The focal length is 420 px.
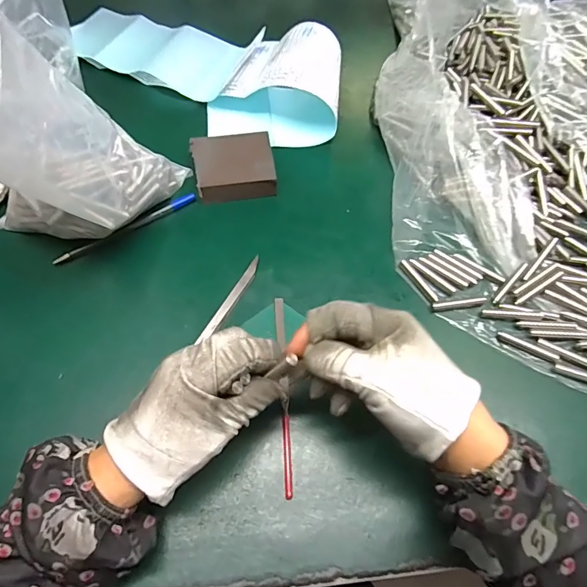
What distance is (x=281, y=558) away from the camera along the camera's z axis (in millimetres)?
280

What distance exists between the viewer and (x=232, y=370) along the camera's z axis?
0.250 m

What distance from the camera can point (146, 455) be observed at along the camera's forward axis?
0.242 metres

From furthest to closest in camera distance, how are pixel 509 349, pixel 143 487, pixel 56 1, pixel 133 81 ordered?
pixel 133 81 > pixel 56 1 > pixel 509 349 > pixel 143 487

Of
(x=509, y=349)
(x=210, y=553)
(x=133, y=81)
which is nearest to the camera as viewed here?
(x=210, y=553)

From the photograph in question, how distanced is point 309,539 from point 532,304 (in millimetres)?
270

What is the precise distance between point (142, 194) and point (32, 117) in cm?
12.6

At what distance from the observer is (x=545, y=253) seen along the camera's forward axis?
1.255ft

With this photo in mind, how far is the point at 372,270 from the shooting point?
390 mm

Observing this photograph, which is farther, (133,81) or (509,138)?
(133,81)

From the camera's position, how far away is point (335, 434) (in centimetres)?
32.1

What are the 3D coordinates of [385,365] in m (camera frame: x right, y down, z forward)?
(0.050, 0.039, 0.231)

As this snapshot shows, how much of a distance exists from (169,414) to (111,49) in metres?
0.501

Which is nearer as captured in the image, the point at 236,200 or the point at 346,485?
the point at 346,485

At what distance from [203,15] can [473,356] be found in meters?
0.727

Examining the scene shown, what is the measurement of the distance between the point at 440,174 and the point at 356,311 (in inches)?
9.75

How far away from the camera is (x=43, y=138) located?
0.879 feet

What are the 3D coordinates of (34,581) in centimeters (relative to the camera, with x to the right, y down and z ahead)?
(-13.8, 15.4, 22.6)

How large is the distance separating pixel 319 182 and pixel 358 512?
31.1 cm

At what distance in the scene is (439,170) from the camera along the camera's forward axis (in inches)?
16.85

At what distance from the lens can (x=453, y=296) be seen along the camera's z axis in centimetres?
37.6

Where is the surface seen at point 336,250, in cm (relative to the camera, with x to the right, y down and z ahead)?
(4.0, -4.0, 40.4)

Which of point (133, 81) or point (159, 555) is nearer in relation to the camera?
point (159, 555)
